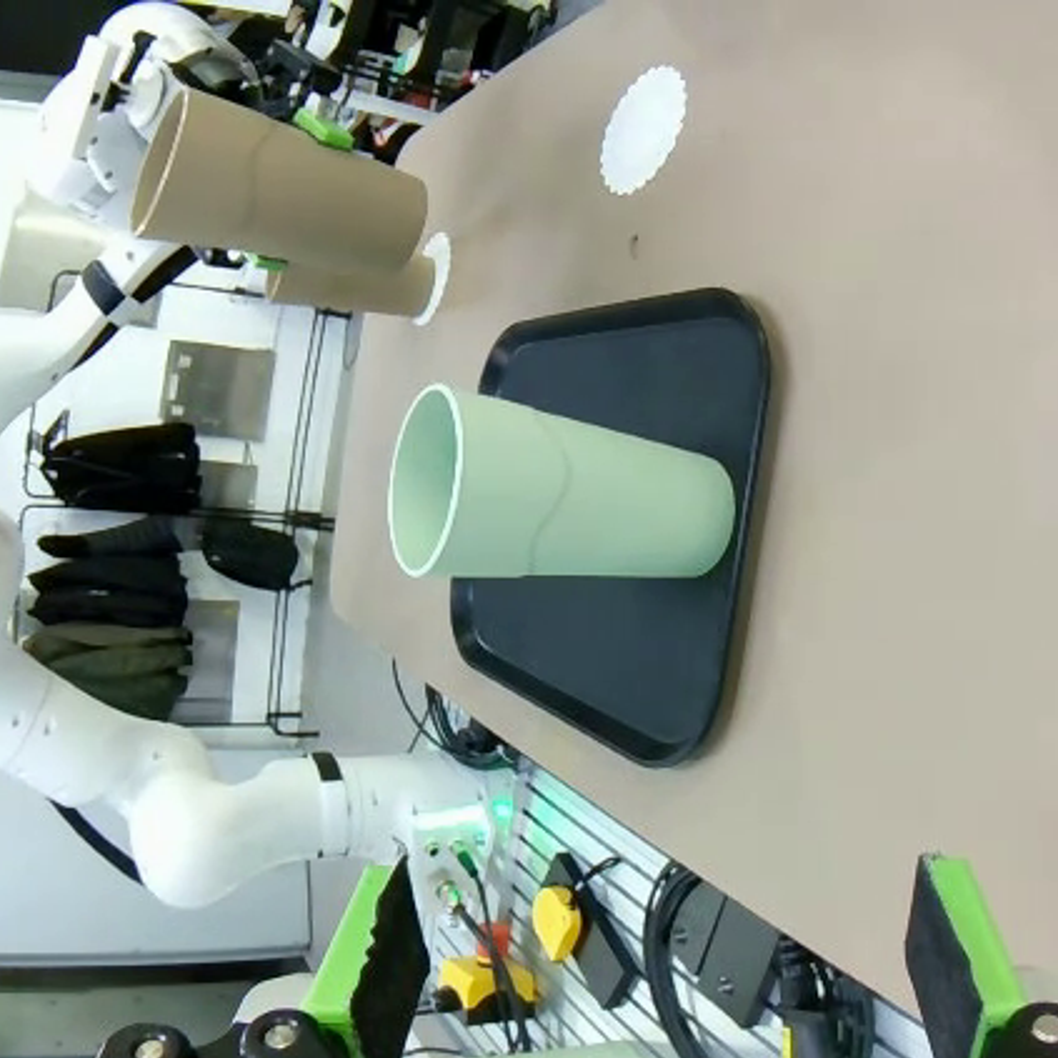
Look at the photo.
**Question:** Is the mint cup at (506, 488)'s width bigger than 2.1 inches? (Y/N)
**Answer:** Y

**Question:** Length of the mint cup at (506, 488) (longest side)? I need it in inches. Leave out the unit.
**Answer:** 6.7

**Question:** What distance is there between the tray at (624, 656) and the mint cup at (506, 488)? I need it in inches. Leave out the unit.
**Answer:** 7.5

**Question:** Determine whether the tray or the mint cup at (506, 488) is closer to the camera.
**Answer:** mint cup

